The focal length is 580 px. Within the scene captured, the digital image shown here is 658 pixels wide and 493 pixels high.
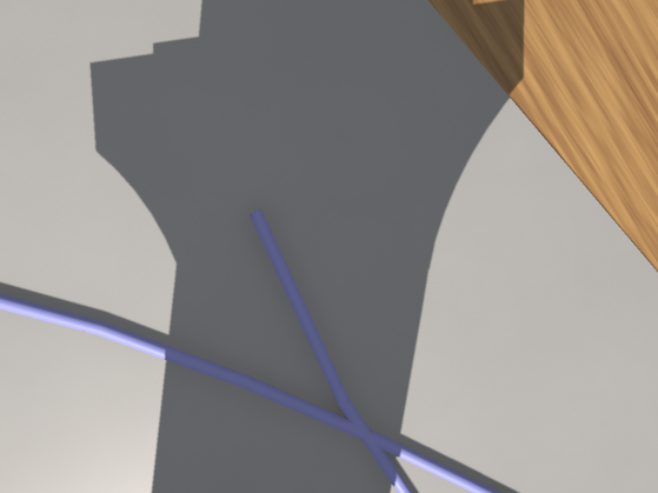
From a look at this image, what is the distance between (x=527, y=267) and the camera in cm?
21.0

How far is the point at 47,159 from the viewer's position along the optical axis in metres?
0.181

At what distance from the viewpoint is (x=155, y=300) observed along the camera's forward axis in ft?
0.622

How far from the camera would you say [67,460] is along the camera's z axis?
18.9 cm

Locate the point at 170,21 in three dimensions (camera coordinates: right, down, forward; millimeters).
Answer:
(-50, -70, 184)

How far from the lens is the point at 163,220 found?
7.40 inches

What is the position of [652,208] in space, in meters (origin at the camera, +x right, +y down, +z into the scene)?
(0.122, -0.014, 0.217)

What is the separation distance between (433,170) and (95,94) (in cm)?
11.2

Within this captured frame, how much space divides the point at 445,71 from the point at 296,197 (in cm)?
6.7

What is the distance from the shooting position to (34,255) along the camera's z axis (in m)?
0.183

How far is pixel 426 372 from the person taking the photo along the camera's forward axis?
206 millimetres

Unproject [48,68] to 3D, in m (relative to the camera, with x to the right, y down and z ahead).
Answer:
(-0.085, -0.054, 0.179)

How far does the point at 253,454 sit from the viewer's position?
0.651ft

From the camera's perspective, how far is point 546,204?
0.209 meters

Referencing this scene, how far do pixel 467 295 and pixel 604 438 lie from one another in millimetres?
80

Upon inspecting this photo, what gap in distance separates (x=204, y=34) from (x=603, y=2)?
0.461ft
